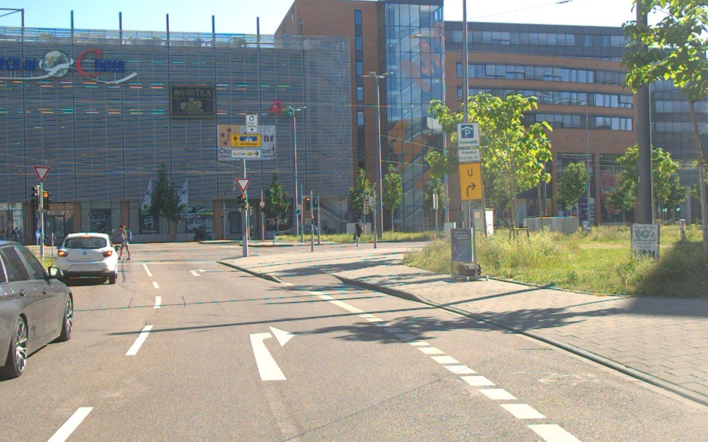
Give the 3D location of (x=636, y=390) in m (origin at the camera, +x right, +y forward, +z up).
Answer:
(2.64, 7.60, -1.51)

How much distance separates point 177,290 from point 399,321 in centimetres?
906

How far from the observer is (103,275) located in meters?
22.8

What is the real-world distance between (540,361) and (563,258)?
1591 centimetres

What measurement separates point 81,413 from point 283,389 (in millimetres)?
1857

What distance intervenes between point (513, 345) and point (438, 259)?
15.7 metres

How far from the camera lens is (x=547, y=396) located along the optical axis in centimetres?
732

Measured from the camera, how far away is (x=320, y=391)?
755 centimetres

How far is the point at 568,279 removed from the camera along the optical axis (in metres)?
18.4

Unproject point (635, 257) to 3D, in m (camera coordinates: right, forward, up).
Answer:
(6.62, 19.16, -0.83)

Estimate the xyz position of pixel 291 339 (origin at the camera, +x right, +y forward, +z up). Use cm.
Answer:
(-86, 1115, -156)

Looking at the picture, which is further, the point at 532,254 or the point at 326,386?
the point at 532,254

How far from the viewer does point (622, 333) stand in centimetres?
1080

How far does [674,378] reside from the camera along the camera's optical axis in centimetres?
805

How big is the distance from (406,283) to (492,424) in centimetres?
1463

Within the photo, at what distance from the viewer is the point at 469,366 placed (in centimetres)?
883

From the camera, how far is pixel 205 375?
27.8 feet

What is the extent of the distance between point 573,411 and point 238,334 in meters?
6.11

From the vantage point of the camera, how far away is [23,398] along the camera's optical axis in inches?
288

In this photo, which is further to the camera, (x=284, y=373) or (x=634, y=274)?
(x=634, y=274)

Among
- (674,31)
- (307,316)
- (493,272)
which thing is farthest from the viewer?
(493,272)

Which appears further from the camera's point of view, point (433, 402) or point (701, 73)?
point (701, 73)

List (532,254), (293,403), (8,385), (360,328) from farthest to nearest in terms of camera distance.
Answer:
(532,254) > (360,328) > (8,385) > (293,403)
